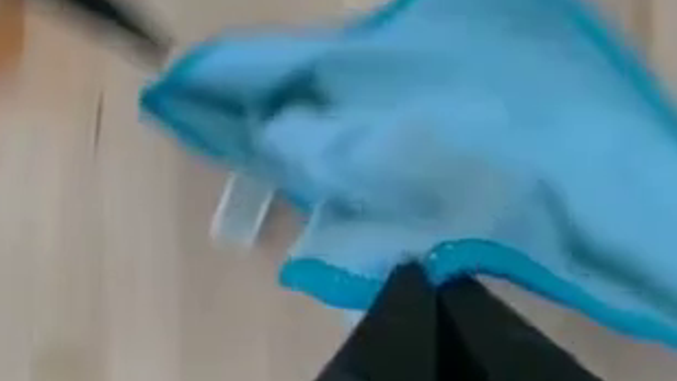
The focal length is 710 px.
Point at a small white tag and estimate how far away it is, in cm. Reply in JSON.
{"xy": [246, 198], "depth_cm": 36.8}
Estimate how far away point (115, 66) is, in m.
0.40
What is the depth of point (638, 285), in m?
0.30
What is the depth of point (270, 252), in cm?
36.1
